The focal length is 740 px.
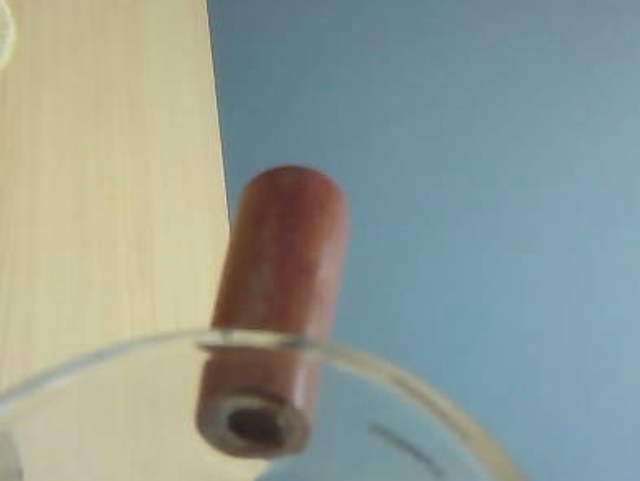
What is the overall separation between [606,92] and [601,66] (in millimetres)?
77

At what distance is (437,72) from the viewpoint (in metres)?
2.017

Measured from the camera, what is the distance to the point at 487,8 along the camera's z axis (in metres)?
2.025

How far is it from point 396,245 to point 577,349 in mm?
500

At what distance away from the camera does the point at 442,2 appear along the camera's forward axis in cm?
210.5

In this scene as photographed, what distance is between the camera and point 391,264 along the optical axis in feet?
6.077

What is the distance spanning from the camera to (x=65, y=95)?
0.574 metres

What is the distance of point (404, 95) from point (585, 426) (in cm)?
98.0

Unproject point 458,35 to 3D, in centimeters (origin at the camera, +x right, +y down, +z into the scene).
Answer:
(38.0, -56.4, 203.3)

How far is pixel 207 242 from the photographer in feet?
2.491

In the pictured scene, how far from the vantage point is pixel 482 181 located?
72.19 inches

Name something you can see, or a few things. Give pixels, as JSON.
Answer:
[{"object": "knob", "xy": [272, 307]}]

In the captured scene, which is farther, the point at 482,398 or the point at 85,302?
the point at 482,398

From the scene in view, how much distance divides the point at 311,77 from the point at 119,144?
5.365ft

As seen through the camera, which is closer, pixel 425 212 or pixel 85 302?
pixel 85 302

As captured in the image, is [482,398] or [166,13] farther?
[482,398]

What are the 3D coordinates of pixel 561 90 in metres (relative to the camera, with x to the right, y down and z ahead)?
(0.598, -0.372, 1.838)

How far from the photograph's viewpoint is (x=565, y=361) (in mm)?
1606
